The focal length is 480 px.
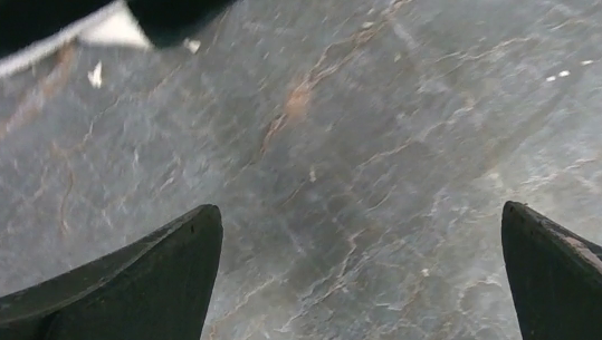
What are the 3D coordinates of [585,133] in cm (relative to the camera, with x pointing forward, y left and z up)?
(22.4, -14.2, 1.8)

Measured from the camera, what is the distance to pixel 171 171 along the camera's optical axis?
23.8cm

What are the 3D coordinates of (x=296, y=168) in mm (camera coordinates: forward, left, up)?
(234, 1, 1)

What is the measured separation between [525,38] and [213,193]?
0.171 metres

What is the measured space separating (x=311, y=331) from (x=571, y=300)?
155 millimetres

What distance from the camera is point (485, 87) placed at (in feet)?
0.749

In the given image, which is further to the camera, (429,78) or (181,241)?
(429,78)

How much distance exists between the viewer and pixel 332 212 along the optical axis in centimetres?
23.2

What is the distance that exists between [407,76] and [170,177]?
12.3 cm

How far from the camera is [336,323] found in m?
0.231

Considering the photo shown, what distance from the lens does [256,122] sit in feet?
0.774

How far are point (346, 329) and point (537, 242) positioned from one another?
0.136m

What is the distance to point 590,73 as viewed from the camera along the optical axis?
22.5cm

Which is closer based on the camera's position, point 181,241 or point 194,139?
point 181,241

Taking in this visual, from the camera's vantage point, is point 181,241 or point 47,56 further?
point 47,56

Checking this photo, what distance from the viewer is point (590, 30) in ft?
0.739

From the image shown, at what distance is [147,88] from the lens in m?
0.240

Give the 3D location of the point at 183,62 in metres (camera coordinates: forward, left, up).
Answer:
(0.239, 0.055, 0.051)

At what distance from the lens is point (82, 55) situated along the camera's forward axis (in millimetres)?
242

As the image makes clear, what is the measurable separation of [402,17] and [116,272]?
0.185 meters

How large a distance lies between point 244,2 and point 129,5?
5.1 centimetres
